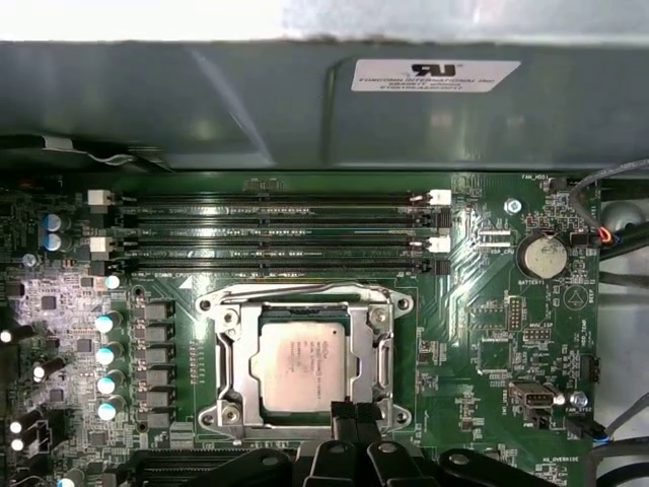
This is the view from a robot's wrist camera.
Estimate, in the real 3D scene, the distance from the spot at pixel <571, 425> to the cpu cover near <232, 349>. 16.8 centimetres or so.
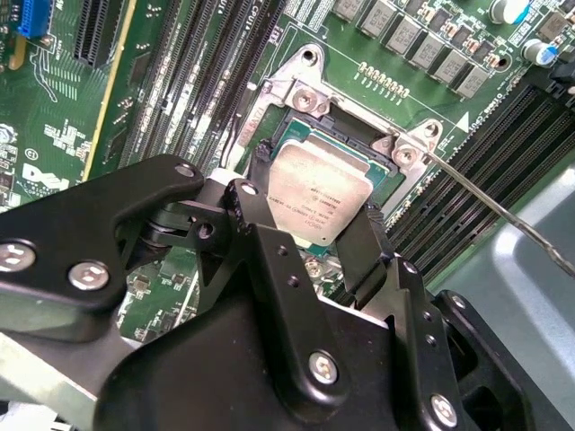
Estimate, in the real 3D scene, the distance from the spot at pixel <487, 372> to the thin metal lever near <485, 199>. 5.1 centimetres or so.
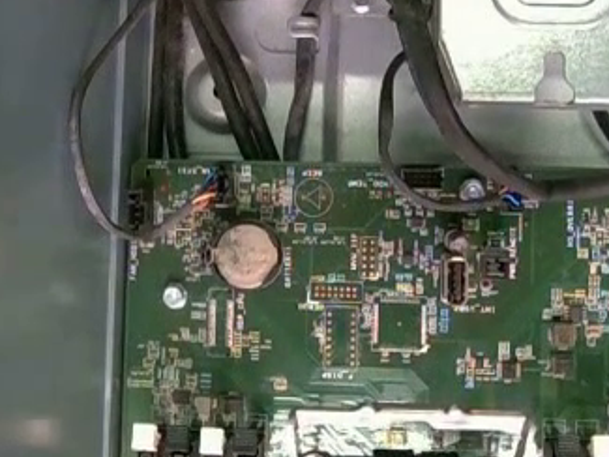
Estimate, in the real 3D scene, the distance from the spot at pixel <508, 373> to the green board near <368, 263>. 5.6 centimetres or so.
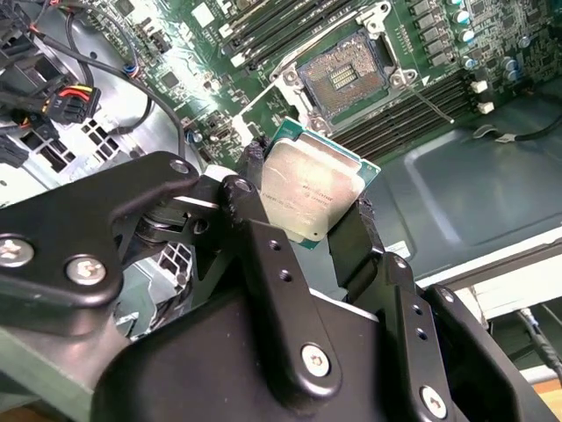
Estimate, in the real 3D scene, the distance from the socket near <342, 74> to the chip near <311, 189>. 16.9 centimetres or so.
